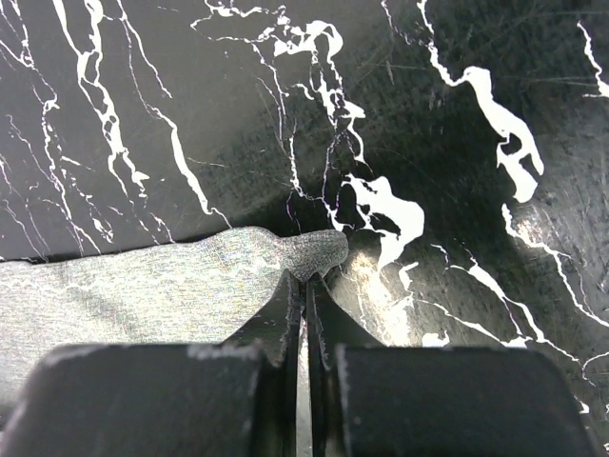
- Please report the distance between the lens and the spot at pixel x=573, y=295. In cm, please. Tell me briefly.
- Roughly 13.8 centimetres.
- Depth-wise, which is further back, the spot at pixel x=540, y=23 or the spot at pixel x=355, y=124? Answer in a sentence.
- It would be the spot at pixel x=355, y=124.
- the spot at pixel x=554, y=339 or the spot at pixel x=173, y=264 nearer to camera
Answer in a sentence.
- That would be the spot at pixel x=554, y=339.
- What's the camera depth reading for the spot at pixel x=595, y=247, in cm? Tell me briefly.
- Approximately 13.1 centimetres.
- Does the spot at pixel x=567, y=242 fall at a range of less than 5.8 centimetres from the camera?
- No.
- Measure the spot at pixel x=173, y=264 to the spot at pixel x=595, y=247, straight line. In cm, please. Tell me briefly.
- Straight line: 20.3 centimetres.
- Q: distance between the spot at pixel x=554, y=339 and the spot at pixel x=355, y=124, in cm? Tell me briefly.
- roughly 11.7 centimetres
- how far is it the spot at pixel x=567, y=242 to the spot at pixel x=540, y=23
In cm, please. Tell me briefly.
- Just about 7.6 centimetres.
